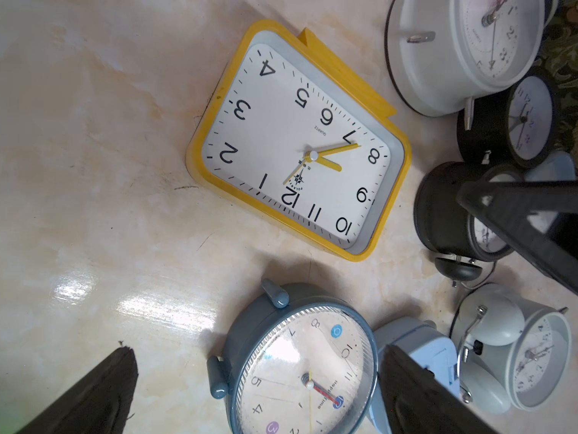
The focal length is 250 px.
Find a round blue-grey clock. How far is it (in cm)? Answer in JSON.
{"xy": [294, 373], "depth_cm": 18.8}
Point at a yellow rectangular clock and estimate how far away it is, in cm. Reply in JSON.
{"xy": [297, 146], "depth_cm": 19.2}
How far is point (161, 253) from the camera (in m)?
0.18
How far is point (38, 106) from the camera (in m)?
0.15
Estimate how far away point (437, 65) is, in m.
0.20
